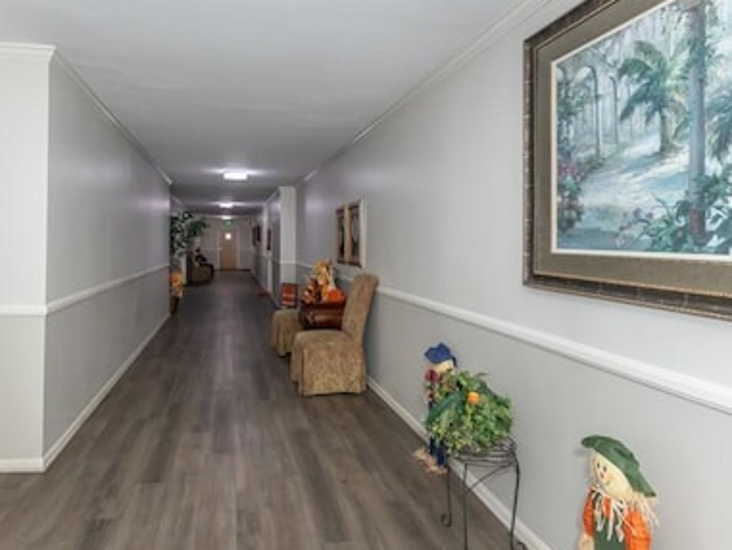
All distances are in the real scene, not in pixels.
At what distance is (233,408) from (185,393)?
1.94ft

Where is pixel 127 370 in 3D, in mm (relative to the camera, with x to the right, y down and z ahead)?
(-2517, 998, 4324)

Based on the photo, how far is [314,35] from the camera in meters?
2.34

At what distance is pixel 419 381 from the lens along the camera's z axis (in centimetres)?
344

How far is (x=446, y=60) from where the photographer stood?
2.83 m

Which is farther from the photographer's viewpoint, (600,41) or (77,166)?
(77,166)

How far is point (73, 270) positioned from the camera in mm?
2809

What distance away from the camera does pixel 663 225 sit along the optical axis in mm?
1593

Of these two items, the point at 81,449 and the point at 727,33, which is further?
the point at 81,449

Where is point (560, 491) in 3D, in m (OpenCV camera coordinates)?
(0.76, 0.88, 2.12)

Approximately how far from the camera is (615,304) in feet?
5.95

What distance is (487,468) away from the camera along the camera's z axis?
8.70 ft

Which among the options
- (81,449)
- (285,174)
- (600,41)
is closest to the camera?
(600,41)

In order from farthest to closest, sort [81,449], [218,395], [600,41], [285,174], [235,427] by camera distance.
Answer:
1. [285,174]
2. [218,395]
3. [235,427]
4. [81,449]
5. [600,41]

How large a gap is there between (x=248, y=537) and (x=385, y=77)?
9.32 feet

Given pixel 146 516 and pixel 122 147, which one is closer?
pixel 146 516

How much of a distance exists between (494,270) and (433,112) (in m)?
1.26

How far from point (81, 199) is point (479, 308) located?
279cm

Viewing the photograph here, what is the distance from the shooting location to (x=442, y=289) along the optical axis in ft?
10.1

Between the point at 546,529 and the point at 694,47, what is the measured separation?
1898 millimetres

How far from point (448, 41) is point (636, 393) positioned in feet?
6.36

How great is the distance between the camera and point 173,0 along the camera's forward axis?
1.86 meters

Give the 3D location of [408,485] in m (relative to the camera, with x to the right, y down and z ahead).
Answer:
(0.19, 1.19, 2.73)
